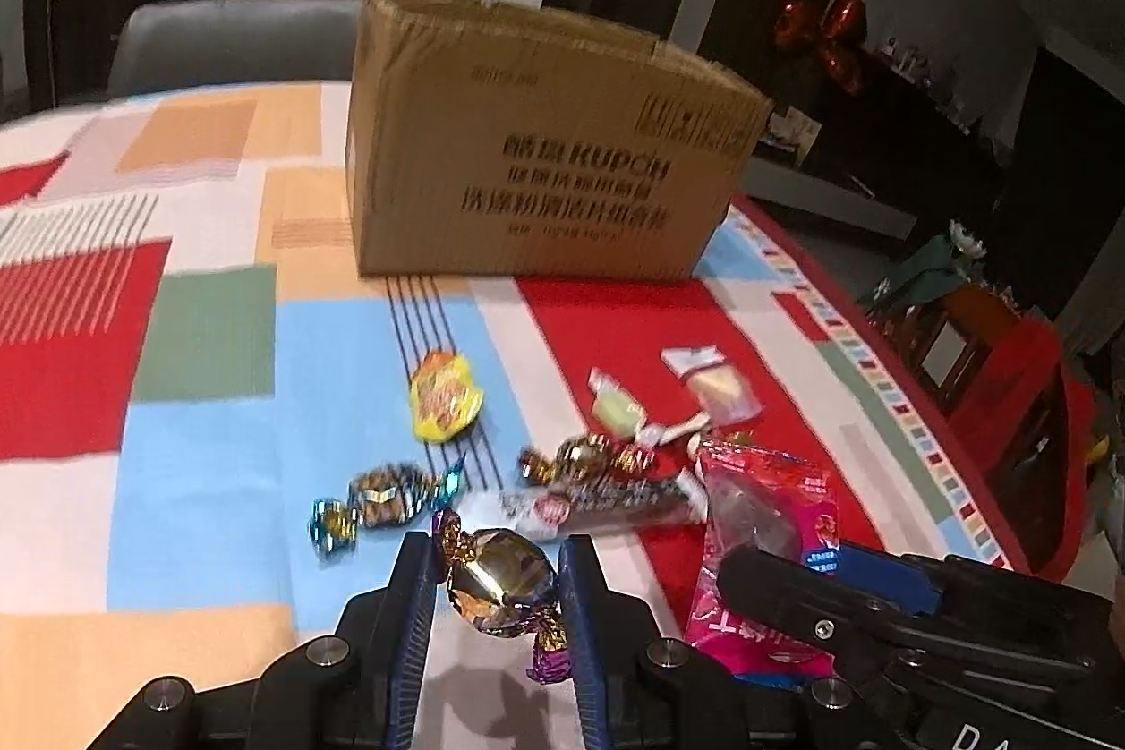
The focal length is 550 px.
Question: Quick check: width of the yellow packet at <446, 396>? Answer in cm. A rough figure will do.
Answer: 3 cm

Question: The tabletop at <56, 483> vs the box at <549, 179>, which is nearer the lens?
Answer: the tabletop

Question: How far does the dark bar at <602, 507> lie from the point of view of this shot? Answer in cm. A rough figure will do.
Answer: 21 cm

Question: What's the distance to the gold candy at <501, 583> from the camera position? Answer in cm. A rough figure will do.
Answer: 12 cm

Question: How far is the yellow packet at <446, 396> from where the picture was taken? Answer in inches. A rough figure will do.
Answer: 9 in

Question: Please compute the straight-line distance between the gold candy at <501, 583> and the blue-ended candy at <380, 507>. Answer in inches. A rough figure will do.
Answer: 3 in

